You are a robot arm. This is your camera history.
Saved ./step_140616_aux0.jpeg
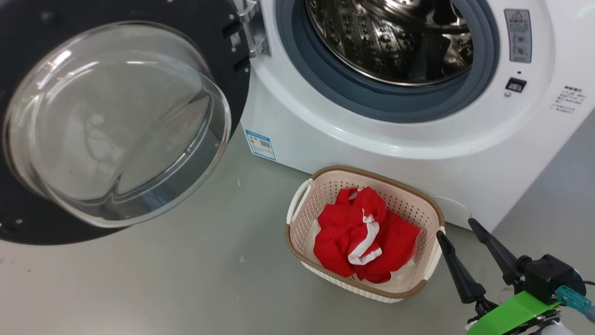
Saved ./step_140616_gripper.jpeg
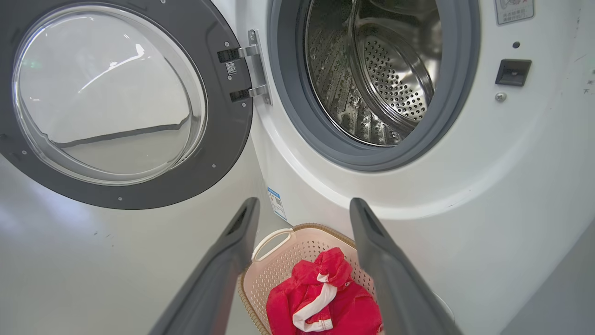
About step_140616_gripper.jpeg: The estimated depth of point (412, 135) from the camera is 308 mm.
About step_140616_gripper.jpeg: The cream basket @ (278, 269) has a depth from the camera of 556 mm.
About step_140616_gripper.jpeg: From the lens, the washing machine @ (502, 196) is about 241 mm away.
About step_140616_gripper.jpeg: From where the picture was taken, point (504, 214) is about 248 mm away.
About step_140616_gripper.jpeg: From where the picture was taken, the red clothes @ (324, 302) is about 420 mm away.
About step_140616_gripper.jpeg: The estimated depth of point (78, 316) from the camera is 627 mm.
